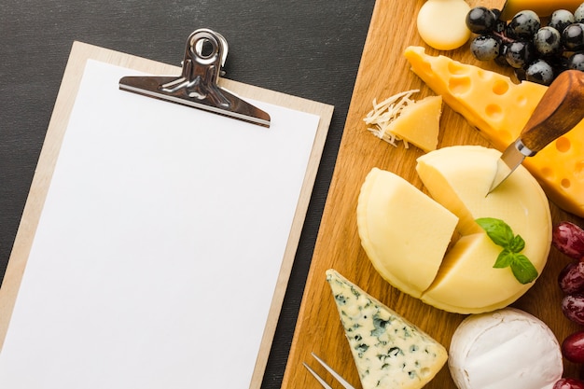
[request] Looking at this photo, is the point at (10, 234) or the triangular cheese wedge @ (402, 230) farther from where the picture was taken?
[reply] the point at (10, 234)
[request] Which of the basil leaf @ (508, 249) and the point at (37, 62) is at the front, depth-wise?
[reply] the basil leaf @ (508, 249)
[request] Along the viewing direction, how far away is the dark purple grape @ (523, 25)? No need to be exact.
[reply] 53 cm
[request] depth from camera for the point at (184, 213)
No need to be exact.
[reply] 59 cm
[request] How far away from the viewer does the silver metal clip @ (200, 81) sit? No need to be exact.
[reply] 59 cm
